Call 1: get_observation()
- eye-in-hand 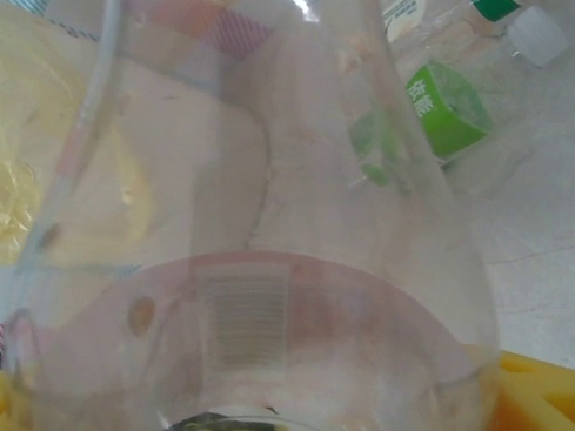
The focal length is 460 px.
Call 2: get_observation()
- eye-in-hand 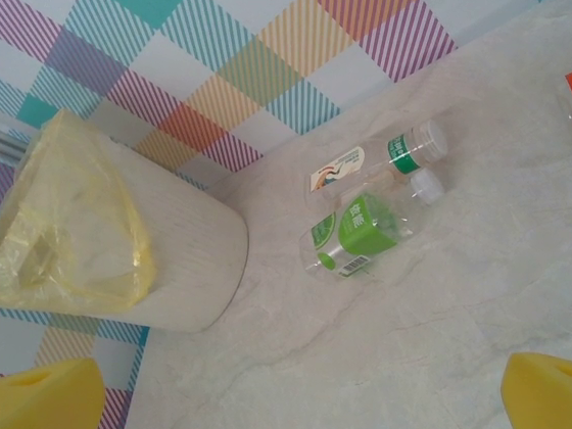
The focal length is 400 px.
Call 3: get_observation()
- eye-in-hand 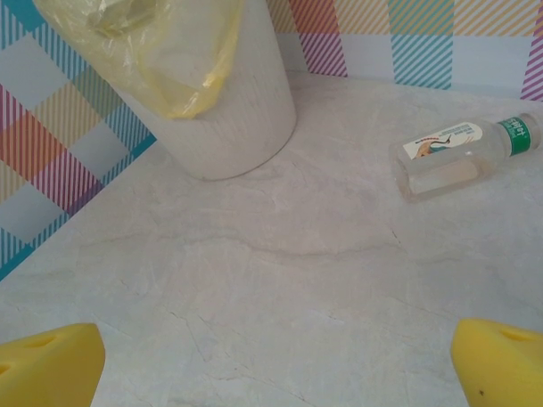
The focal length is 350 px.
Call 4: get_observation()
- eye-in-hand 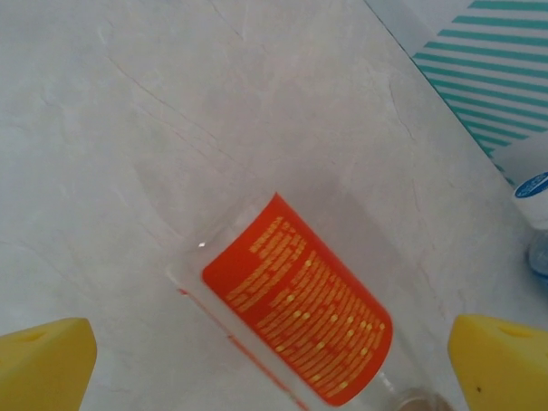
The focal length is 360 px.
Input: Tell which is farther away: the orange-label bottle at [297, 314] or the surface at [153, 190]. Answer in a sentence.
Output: Of the orange-label bottle at [297, 314] and the surface at [153, 190], the camera is farther from the surface at [153, 190].
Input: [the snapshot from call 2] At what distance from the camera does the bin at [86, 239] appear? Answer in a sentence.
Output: Measured from the camera, the bin at [86, 239] is 17.6 inches away.
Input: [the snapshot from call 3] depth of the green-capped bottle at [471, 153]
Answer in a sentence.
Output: The range from the camera to the green-capped bottle at [471, 153] is 14.5 inches.
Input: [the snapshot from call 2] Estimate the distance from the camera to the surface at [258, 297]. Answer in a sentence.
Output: The distance from the camera to the surface at [258, 297] is 22.0 inches.
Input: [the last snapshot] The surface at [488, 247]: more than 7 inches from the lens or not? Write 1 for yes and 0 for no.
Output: 1
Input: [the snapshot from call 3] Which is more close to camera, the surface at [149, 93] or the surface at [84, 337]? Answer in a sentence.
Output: Comparing the surface at [149, 93] and the surface at [84, 337], the smaller distance from the camera belongs to the surface at [84, 337].
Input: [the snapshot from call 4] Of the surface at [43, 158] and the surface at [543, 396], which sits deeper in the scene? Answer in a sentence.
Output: Of the surface at [43, 158] and the surface at [543, 396], the one farther from the camera is the surface at [43, 158].
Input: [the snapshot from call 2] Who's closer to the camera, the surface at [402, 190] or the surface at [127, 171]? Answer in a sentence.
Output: Of the surface at [402, 190] and the surface at [127, 171], nearest the camera position is the surface at [402, 190].
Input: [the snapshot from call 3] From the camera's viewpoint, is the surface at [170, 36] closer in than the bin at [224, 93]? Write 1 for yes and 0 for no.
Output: 1
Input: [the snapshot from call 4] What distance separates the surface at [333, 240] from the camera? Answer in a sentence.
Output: The distance between the lens and the surface at [333, 240] is 8.0 inches.
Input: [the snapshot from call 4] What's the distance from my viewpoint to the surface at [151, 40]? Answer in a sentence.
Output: The camera is separated from the surface at [151, 40] by 7.7 inches.
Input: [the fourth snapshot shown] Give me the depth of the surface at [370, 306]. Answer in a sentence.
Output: Looking through the camera, the surface at [370, 306] is about 5.8 inches away.
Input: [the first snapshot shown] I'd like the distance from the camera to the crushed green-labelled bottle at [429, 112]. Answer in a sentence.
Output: Looking through the camera, the crushed green-labelled bottle at [429, 112] is about 11.6 inches away.
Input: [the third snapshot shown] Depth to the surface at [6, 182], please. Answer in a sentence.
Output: Judging by eye, the surface at [6, 182] is 23.4 inches from the camera.
